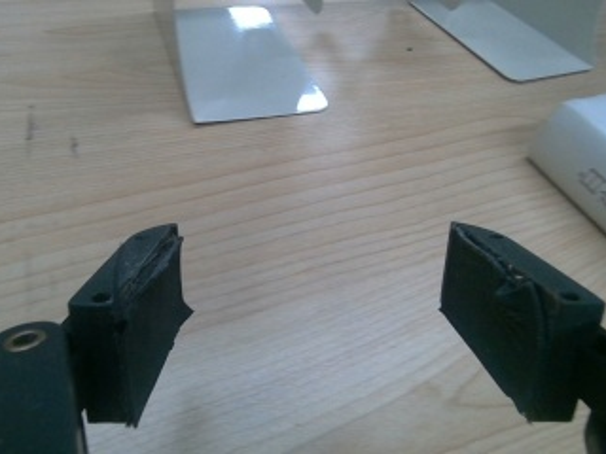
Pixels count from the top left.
Camera distance of the surface at column 595, row 226? Measure in inches. Answer in JSON.
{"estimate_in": 8.9}
What's the depth to the surface at column 226, row 243? Measure in inches. Answer in JSON.
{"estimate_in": 7.0}
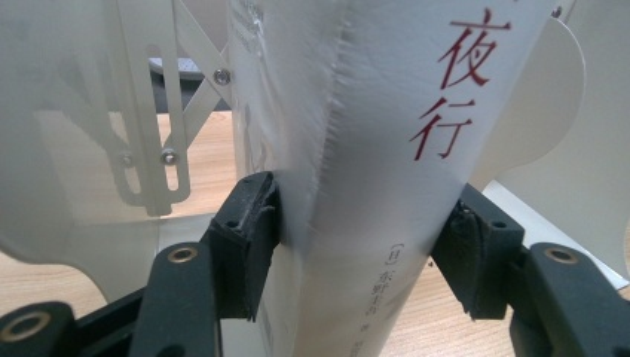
Camera distance of the surface at column 167, row 194? Measure in inches. Answer in JSON.
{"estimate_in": 8.4}
What's the depth to the surface at column 486, row 314? Measure in inches. Answer in JSON.
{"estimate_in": 3.0}
